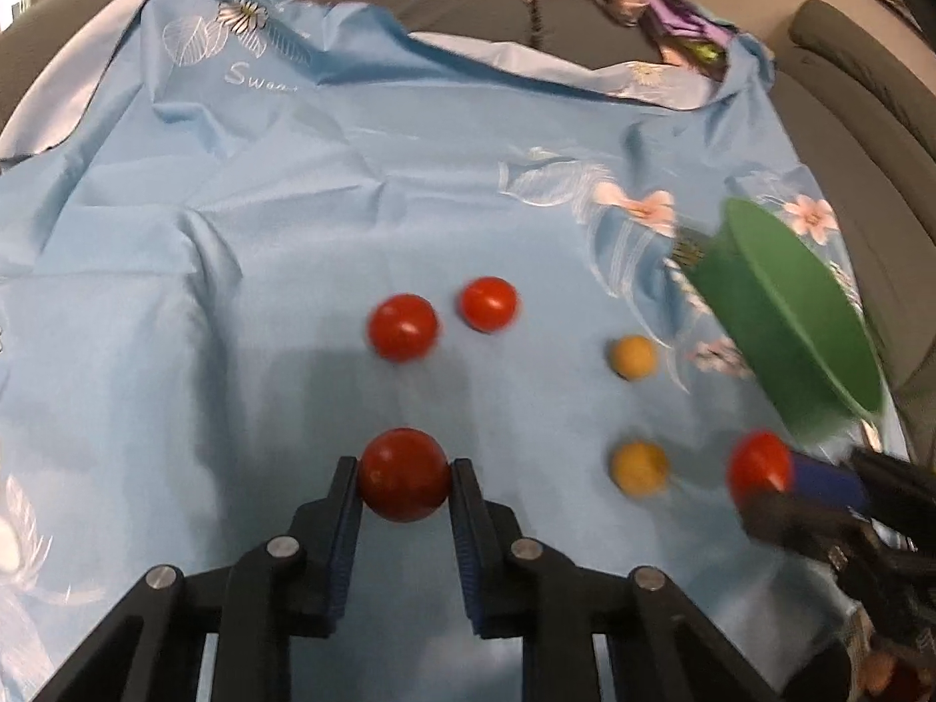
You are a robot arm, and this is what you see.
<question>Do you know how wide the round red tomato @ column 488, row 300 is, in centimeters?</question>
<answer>3.0 cm</answer>
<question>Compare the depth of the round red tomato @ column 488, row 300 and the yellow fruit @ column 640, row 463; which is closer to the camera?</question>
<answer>The yellow fruit</answer>
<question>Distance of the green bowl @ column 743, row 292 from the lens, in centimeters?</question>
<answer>18.0 cm</answer>
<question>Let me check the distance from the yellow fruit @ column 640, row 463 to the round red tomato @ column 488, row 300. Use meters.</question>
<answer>0.105 m</answer>
